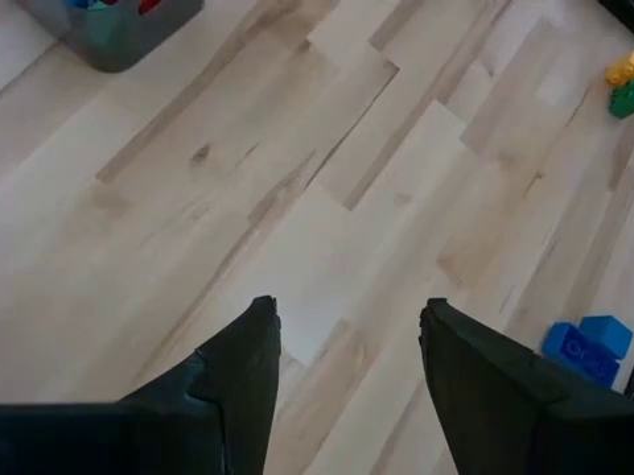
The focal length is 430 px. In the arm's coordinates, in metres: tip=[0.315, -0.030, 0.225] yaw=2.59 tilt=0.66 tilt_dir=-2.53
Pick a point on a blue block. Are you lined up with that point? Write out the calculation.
Blue block: pixel (604, 329)
Spot straight below the gripper: (237, 339)
Gap right in the picture ≈ 0.326 m
Gap up in the picture ≈ 0.010 m
Picture right, in the arm's axes = (cos(yaw), sin(yaw)) = (cos(2.59), sin(2.59)) = (-0.852, 0.524)
Picture up, in the arm's axes = (-sin(yaw), cos(yaw)) = (-0.524, -0.852)
Move = gap right * picture right + gap up * picture up = 0.326 * (-0.852, 0.524) + 0.010 * (-0.524, -0.852) = (-0.283, 0.162) m
New position = tip + move = (0.315, -0.030) + (-0.283, 0.162) = (0.032, 0.132) m
Distance to move = sqrt((-0.283)^2 + 0.162^2) = 0.326 m
Lined up (within 0.02 m)? 0.326 >= 0.02, so no
